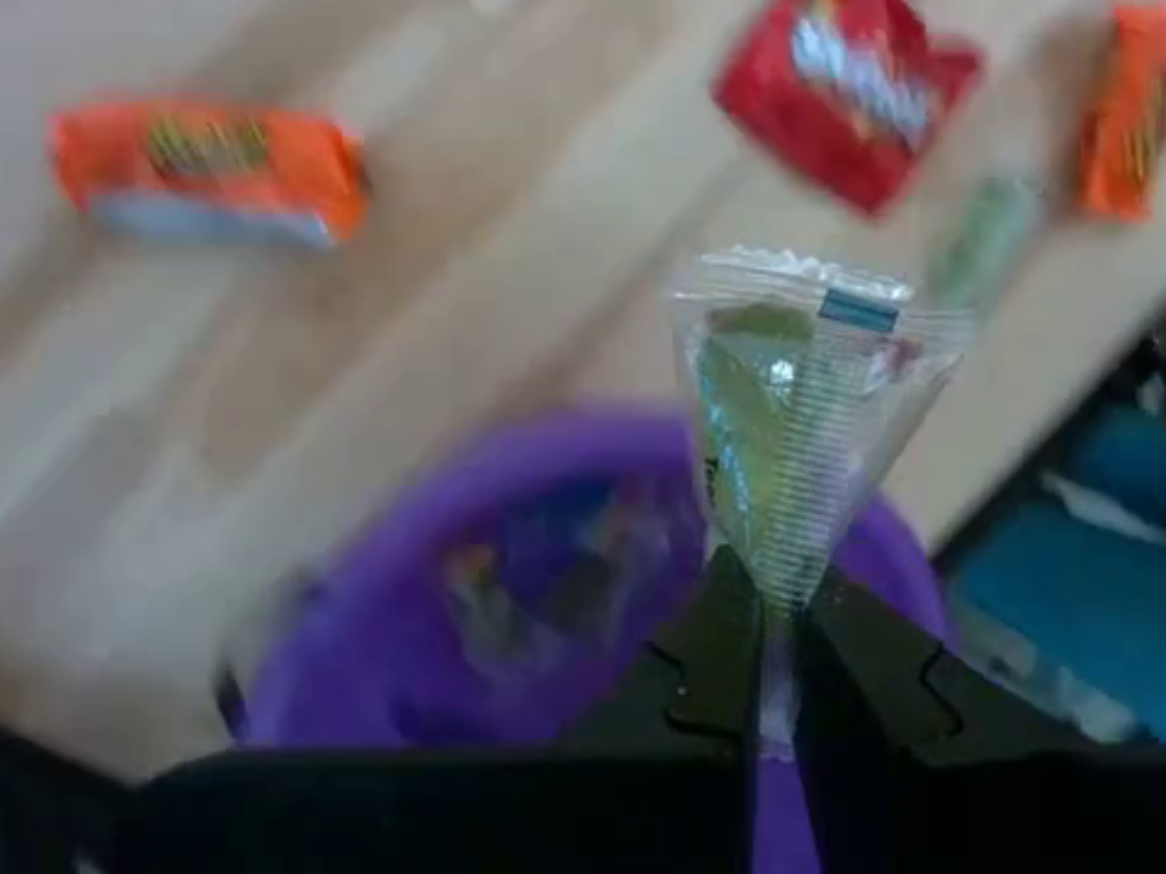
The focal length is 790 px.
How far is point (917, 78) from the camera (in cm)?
27.4
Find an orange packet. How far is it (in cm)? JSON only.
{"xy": [183, 168], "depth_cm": 21.8}
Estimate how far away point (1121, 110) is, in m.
0.296
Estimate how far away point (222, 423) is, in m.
0.255
